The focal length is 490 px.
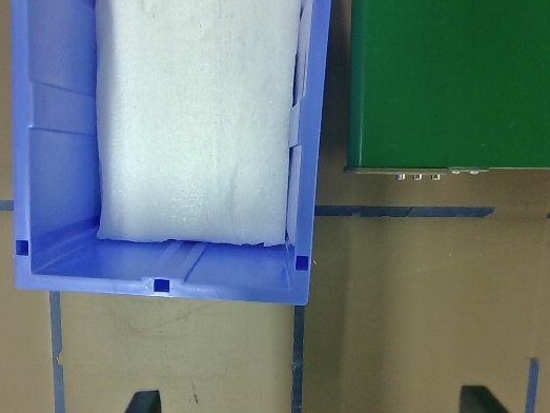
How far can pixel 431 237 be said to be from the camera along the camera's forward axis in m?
0.47

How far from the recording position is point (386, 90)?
38.5 cm

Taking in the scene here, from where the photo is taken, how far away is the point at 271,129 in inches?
16.73

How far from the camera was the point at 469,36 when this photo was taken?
15.06 inches

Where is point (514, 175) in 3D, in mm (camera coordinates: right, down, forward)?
(228, -29, 468)

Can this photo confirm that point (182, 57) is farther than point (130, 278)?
Yes

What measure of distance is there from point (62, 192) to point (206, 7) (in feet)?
0.63

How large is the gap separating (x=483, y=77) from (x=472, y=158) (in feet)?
0.21

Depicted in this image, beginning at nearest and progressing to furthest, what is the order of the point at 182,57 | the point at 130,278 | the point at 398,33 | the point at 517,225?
1. the point at 130,278
2. the point at 398,33
3. the point at 182,57
4. the point at 517,225

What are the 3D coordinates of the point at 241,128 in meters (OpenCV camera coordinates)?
(-0.029, -0.068, 0.424)

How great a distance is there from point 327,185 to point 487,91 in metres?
0.16

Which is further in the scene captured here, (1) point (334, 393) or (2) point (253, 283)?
(1) point (334, 393)

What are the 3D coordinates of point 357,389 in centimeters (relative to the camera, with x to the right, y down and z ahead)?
(8.3, 18.5, 48.9)

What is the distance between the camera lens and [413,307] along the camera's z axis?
0.48 metres

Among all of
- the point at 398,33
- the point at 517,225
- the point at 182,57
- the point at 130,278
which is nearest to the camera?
the point at 130,278

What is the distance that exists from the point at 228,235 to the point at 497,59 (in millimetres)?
261

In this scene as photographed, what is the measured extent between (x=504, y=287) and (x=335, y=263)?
6.62 inches

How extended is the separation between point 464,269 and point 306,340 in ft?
0.56

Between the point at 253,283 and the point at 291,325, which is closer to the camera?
the point at 253,283

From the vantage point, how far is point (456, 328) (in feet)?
1.59

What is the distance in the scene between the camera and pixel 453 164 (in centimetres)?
39.2

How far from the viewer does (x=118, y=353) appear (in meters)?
0.48

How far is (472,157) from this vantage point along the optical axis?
1.286 feet
